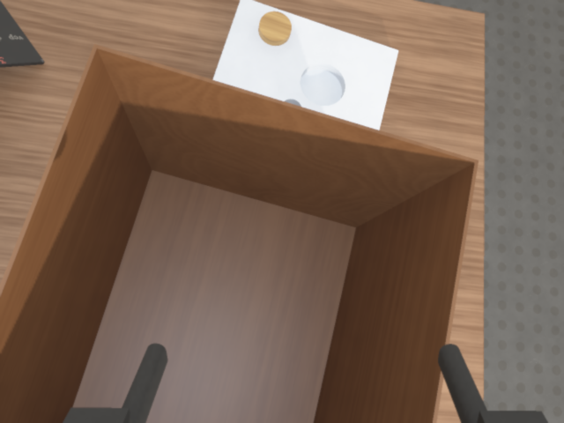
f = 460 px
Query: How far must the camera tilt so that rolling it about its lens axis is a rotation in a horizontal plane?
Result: 14 degrees
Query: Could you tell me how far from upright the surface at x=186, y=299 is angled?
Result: 90 degrees
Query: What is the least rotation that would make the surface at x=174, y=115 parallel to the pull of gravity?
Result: 0 degrees
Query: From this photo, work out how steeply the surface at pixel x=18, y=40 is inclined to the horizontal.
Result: 39 degrees
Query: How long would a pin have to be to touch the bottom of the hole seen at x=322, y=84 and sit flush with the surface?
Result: 1.1cm
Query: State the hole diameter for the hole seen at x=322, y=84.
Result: 4.1cm
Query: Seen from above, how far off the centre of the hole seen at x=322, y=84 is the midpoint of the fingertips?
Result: 21.7cm
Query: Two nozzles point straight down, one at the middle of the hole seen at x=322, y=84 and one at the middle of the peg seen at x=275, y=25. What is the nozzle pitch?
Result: 6.5cm
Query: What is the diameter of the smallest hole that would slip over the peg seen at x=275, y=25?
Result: 2.9cm
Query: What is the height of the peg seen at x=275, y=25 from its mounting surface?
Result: 0.8cm
